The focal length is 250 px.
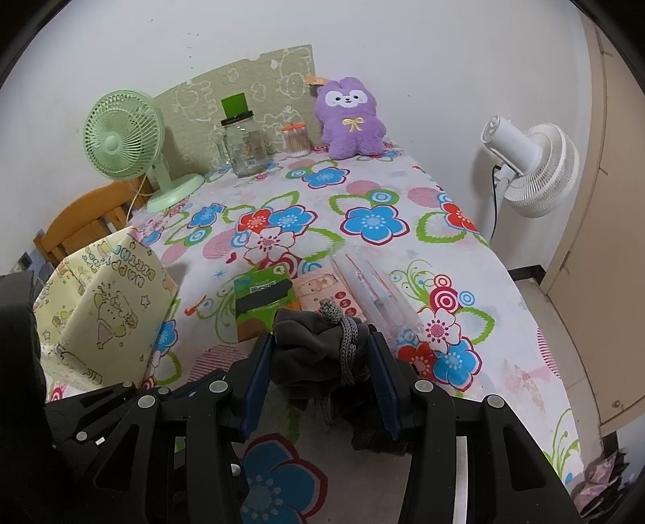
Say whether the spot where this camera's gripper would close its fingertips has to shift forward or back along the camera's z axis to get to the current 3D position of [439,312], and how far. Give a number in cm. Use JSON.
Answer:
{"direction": "forward", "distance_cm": 5.8}

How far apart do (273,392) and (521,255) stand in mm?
1225

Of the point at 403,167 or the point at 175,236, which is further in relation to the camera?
the point at 403,167

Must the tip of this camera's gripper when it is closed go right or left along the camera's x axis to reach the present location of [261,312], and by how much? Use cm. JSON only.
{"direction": "left", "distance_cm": 4.8}

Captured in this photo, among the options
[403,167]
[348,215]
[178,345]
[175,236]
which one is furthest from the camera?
[403,167]

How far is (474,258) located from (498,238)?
0.842 m

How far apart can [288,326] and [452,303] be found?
149 mm

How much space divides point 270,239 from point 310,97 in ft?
1.455

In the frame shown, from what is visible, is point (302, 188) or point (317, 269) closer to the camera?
point (317, 269)

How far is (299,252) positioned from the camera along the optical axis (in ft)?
0.888

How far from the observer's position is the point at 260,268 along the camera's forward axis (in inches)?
10.44

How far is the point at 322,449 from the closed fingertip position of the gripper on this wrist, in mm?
73

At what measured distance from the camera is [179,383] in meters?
0.177

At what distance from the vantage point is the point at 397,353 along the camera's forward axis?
0.556 ft

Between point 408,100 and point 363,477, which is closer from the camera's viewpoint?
point 363,477

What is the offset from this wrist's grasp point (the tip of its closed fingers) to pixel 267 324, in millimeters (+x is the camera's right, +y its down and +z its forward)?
(-41, 0, 53)

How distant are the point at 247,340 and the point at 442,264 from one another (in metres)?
0.190

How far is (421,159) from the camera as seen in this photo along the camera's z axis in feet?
2.006

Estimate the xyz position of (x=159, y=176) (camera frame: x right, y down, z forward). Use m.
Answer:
(-0.403, -0.248, 0.488)

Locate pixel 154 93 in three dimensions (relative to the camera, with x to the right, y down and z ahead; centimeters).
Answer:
(-45.4, -50.0, 42.1)

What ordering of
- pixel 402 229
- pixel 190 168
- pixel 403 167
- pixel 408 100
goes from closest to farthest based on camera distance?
pixel 402 229 < pixel 403 167 < pixel 408 100 < pixel 190 168

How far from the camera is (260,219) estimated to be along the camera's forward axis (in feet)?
1.126

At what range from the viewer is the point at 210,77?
42.9 cm

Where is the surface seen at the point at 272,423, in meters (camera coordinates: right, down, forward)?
(-0.033, 0.101, 0.147)

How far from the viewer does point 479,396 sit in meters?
0.131

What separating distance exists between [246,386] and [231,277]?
203 mm

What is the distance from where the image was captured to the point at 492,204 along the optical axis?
550 millimetres
